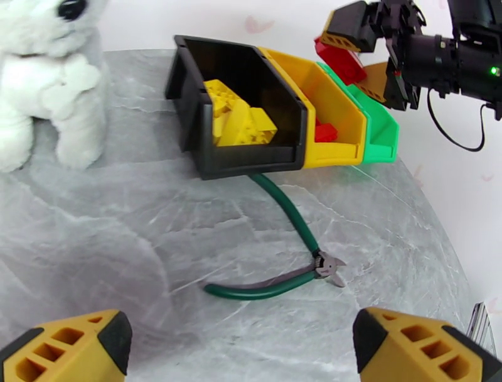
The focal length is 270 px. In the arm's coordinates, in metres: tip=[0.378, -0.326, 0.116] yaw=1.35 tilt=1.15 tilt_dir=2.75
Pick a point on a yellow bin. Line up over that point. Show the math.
Yellow bin: pixel (325, 100)
Going straight down, the gripper lands at: (191, 343)
Error right in the image ≈ 0.155 m
Error up in the image ≈ 0.327 m
Image right, in the arm's axes = (cos(yaw), sin(yaw)) = (cos(1.35), sin(1.35)) = (0.219, 0.976)
Image up, in the arm's axes = (-sin(yaw), cos(yaw)) = (-0.976, 0.219)
Move = error right × image right + error up × image up = 0.155 × (0.219, 0.976) + 0.327 × (-0.976, 0.219) = (-0.285, 0.223) m
Goal = tip + move = (0.378, -0.326) + (-0.285, 0.223) = (0.093, -0.103) m
Length of the move = √((-0.285)² + 0.223²) = 0.362 m
Lined up before moving (within 0.02 m)? 0.362 ≥ 0.02, so no
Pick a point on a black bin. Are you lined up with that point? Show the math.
Black bin: pixel (239, 65)
Going straight down, the gripper lands at: (191, 343)
Error right in the image ≈ 0.013 m
Error up in the image ≈ 0.323 m
Image right, in the arm's axes = (cos(yaw), sin(yaw)) = (cos(1.35), sin(1.35)) = (0.219, 0.976)
Image up, in the arm's axes = (-sin(yaw), cos(yaw)) = (-0.976, 0.219)
Move = error right × image right + error up × image up = 0.013 × (0.219, 0.976) + 0.323 × (-0.976, 0.219) = (-0.312, 0.083) m
Goal = tip + move = (0.378, -0.326) + (-0.312, 0.083) = (0.066, -0.243) m
Length of the move = √((-0.312)² + 0.083²) = 0.323 m
Lined up (within 0.02 m)? 0.323 ≥ 0.02, so no
